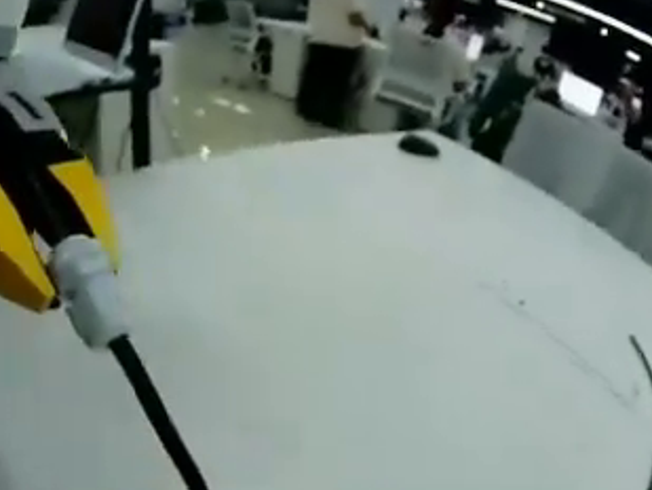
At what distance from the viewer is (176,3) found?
4.888 m

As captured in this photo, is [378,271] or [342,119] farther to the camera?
[342,119]

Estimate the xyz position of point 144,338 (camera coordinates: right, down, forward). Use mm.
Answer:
(-152, 79, 349)

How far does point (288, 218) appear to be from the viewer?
58.8cm

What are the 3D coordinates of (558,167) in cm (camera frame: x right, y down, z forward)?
(61.7, -21.3, 105.2)

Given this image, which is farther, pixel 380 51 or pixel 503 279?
pixel 380 51

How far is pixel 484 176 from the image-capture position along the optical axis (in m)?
1.002

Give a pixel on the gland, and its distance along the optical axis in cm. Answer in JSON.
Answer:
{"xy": [83, 288], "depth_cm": 11.6}

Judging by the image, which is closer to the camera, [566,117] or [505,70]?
[566,117]

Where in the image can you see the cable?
[193,484]

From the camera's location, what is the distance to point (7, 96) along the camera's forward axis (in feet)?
0.484

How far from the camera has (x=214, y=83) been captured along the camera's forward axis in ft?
13.683

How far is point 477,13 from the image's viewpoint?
314.3cm

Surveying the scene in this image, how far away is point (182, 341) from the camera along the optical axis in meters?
0.358

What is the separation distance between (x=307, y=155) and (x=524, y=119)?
68.4cm

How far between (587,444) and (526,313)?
20.1cm

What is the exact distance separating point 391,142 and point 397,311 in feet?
2.128

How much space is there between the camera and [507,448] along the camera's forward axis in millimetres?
341

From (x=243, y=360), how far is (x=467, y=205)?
1.893 ft
